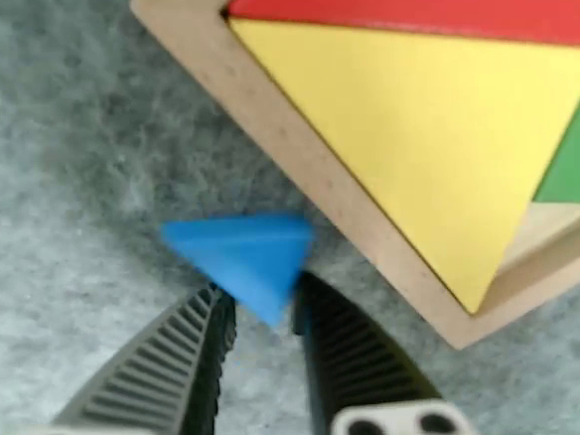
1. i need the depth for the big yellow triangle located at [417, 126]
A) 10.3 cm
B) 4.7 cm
A
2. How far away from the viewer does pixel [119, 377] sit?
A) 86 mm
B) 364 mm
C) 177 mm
A
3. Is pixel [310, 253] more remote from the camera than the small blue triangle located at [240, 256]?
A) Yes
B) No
A
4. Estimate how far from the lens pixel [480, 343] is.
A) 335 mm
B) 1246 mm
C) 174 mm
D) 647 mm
C
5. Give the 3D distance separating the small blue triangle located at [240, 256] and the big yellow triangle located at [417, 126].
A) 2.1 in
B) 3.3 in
A
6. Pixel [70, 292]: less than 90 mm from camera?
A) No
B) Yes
A
